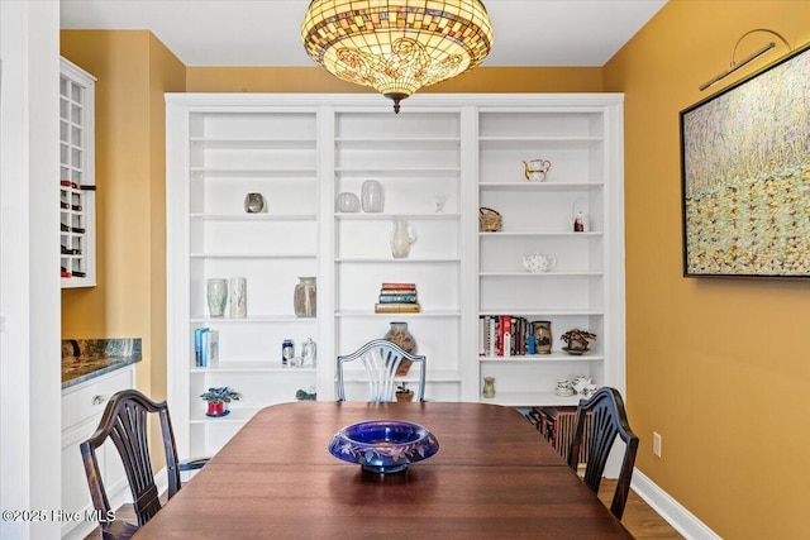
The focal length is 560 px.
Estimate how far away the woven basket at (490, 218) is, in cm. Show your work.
Edges: (489, 207), (489, 232)
Actual size ≈ 16.1 cm
Size in pixels = 232 − 207 = 25 px
Distance from the camera = focal length × actual size ÷ size in pixels = 560 × 16.1 ÷ 25 = 360.6 cm
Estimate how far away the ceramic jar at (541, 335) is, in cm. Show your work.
Edges: (541, 320), (543, 354)
Actual size ≈ 21.7 cm
Size in pixels = √((543 − 541)² + (354 − 320)²) = 34 px
Distance from the camera = focal length × actual size ÷ size in pixels = 560 × 21.7 ÷ 34 = 357.4 cm
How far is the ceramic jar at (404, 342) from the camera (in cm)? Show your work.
Edges: (389, 323), (407, 373)
Actual size ≈ 34.2 cm
Size in pixels = √((407 − 389)² + (373 − 323)²) = 53 px
Distance from the camera = focal length × actual size ÷ size in pixels = 560 × 34.2 ÷ 53 = 361.4 cm
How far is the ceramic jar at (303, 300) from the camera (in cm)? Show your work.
Edges: (305, 276), (305, 317)
Actual size ≈ 26.1 cm
Size in pixels = 317 − 276 = 41 px
Distance from the camera = focal length × actual size ÷ size in pixels = 560 × 26.1 ÷ 41 = 356.5 cm
